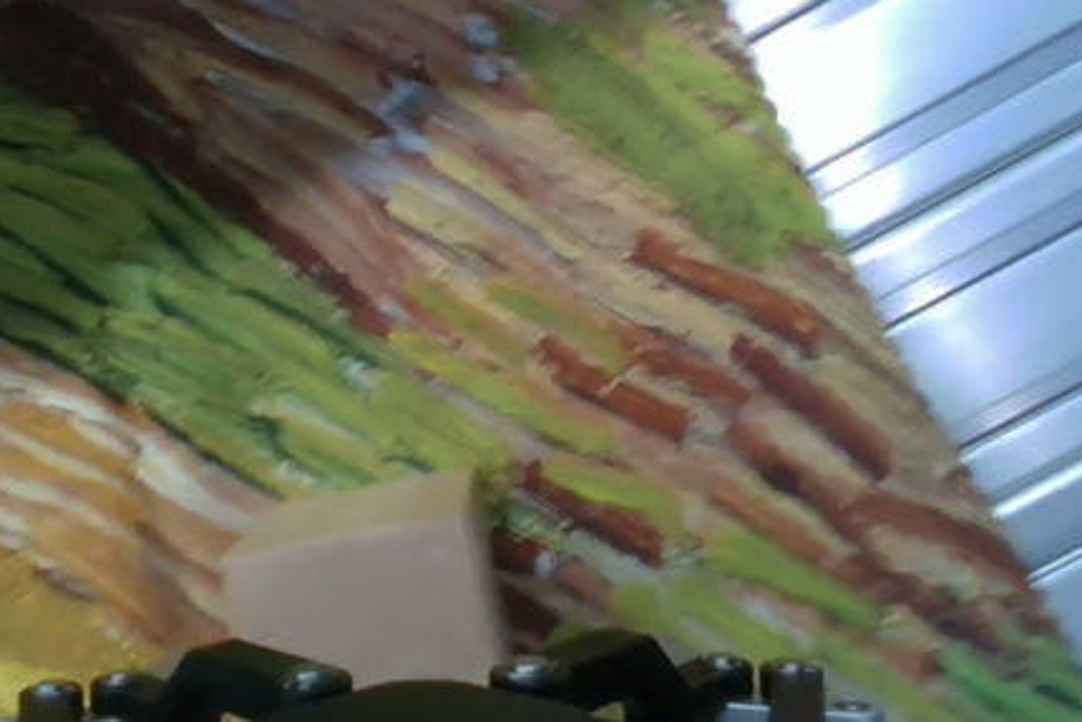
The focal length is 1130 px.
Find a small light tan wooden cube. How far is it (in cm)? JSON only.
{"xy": [358, 574], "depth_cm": 26.2}
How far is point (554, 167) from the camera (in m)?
0.310
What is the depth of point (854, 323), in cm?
30.8
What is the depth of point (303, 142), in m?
0.314
